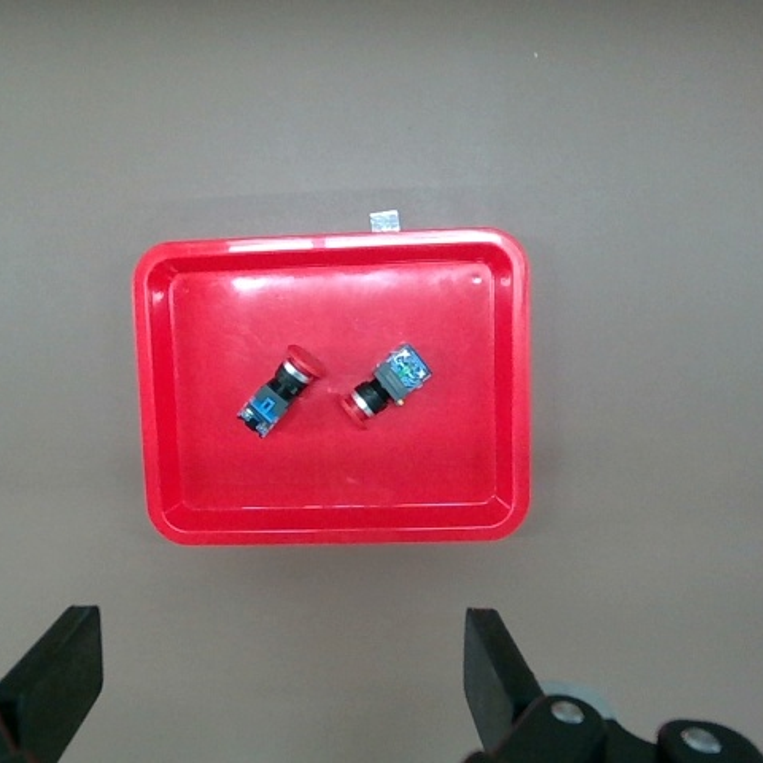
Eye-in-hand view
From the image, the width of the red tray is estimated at 32.8 cm.
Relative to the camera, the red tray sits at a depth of 55.2 cm.
